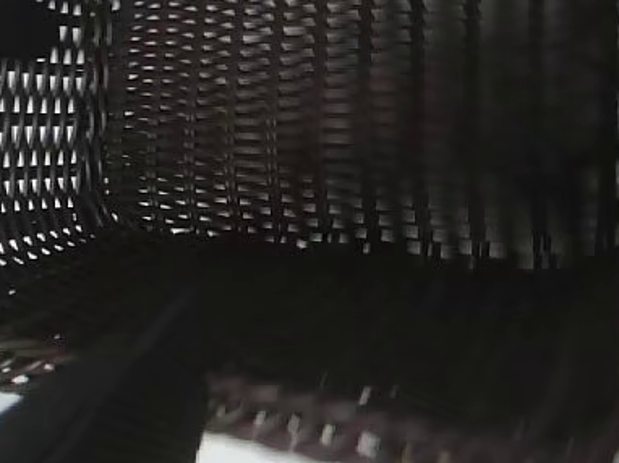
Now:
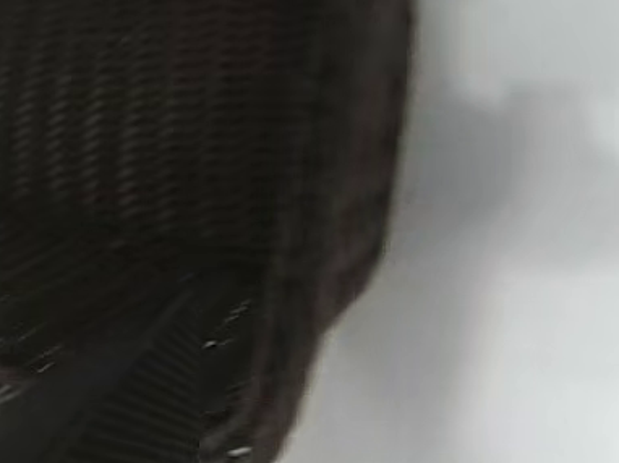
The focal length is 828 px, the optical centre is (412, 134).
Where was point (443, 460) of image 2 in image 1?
out of view
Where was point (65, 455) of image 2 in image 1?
on the gripper
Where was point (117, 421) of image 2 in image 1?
on the gripper
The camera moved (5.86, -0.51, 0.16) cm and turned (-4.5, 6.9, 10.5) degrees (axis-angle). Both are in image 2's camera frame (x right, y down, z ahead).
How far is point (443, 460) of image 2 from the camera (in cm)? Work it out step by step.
In image 1: out of view, so can't triangulate
Depth by eye ≈ 30.5 cm
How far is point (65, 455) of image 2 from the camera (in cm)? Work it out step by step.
In image 1: it moves with the camera, so can't triangulate
Depth by eye ≈ 7.9 cm
